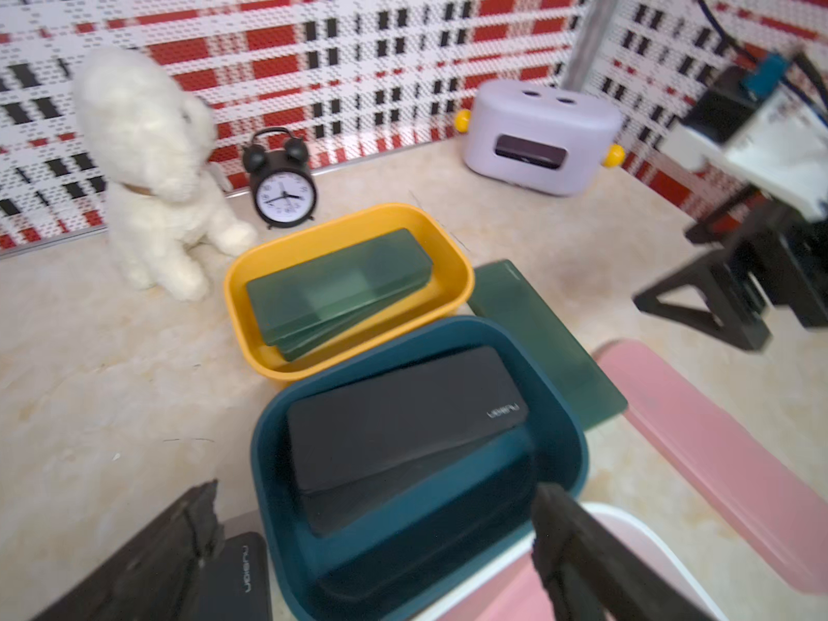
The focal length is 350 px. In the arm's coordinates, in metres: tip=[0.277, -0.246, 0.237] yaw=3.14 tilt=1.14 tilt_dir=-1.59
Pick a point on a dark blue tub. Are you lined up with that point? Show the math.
Dark blue tub: at (373, 572)
Spot straight below the gripper: (362, 567)
Error right in the image ≈ 0.009 m
Error up in the image ≈ -0.003 m
Image right, in the arm's axes = (cos(yaw), sin(yaw)) = (cos(3.14), sin(3.14)) = (-1.000, 0.002)
Image up, in the arm's axes = (-sin(yaw), cos(yaw)) = (-0.002, -1.000)
Move = error right × image right + error up × image up = 0.009 × (-1.000, 0.002) + (-0.003) × (-0.002, -1.000) = (-0.009, 0.003) m
Goal = tip + move = (0.277, -0.246) + (-0.009, 0.003) = (0.268, -0.243) m
Distance to move = √((-0.009)² + 0.003²) = 0.009 m
Lined up (within 0.02 m)? 0.009 < 0.02, so yes
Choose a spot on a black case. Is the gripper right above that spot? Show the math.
Black case: at (377, 423)
Spot straight below the gripper: (362, 567)
Error right in the image ≈ 0.011 m
Error up in the image ≈ 0.086 m
Image right, in the arm's axes = (cos(yaw), sin(yaw)) = (cos(3.14), sin(3.14)) = (-1.000, 0.002)
Image up, in the arm's axes = (-sin(yaw), cos(yaw)) = (-0.002, -1.000)
Move = error right × image right + error up × image up = 0.011 × (-1.000, 0.002) + 0.086 × (-0.002, -1.000) = (-0.011, -0.086) m
Goal = tip + move = (0.277, -0.246) + (-0.011, -0.086) = (0.266, -0.332) m
Distance to move = √((-0.011)² + (-0.086)²) = 0.087 m
Lined up (within 0.02 m)? 0.087 ≥ 0.02, so no
